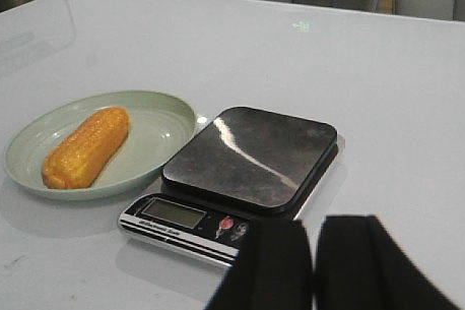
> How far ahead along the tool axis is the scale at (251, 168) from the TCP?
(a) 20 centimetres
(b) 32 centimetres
(b)
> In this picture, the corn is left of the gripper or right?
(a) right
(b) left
(b)
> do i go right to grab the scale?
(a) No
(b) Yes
(a)
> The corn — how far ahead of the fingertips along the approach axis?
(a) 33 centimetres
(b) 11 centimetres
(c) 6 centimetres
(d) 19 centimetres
(a)
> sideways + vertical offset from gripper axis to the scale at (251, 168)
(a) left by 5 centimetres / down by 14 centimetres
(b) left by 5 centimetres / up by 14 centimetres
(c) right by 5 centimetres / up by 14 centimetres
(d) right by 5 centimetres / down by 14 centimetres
(a)
